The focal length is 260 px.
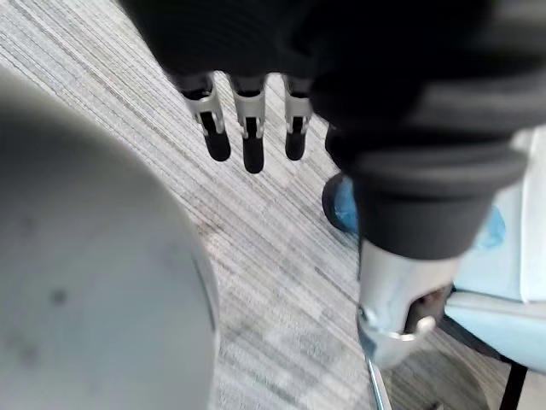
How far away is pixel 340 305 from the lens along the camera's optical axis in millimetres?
659

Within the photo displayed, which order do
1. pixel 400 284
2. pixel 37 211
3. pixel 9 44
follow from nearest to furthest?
pixel 400 284
pixel 37 211
pixel 9 44

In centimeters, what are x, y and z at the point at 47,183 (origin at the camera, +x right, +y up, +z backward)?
(-13.4, 1.7, -14.8)

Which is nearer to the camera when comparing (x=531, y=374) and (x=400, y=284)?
(x=400, y=284)

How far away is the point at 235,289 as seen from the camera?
54.9 cm

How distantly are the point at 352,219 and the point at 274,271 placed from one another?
21.7 centimetres

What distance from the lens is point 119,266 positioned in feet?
0.532

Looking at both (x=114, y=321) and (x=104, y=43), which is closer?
(x=114, y=321)

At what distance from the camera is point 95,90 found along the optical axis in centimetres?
49.2

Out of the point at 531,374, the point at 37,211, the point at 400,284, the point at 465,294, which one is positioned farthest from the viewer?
the point at 531,374

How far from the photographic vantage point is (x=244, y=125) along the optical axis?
0.148 meters

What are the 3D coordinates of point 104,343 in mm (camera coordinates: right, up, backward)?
(-99, -74, -145)

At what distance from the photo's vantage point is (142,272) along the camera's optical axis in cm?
17.3

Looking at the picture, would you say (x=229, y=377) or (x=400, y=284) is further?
(x=229, y=377)

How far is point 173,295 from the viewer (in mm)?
192

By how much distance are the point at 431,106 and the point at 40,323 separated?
0.597 ft

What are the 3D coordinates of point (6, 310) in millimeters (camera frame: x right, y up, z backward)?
(-129, -46, -119)

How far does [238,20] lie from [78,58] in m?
0.625

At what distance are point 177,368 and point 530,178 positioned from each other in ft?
2.373

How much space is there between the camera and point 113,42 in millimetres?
519

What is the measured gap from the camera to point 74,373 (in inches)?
5.20

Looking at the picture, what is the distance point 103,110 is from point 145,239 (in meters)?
0.445

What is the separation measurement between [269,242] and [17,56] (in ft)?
1.899
